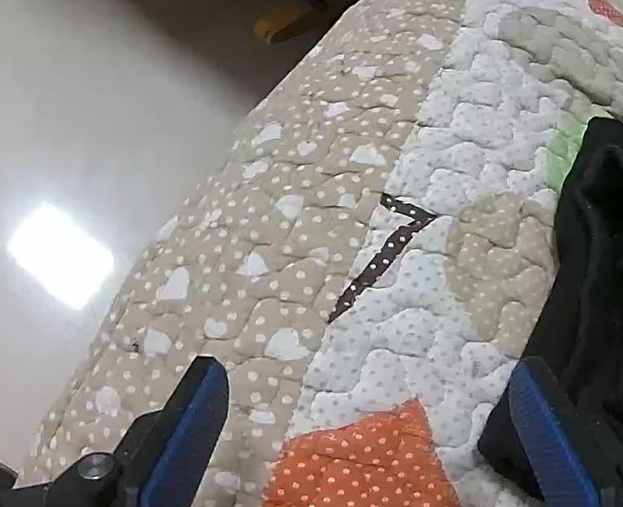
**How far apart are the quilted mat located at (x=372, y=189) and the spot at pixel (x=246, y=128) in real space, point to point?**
~3.6 inches.

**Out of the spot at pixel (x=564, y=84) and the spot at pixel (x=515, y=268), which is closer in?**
The spot at pixel (x=515, y=268).

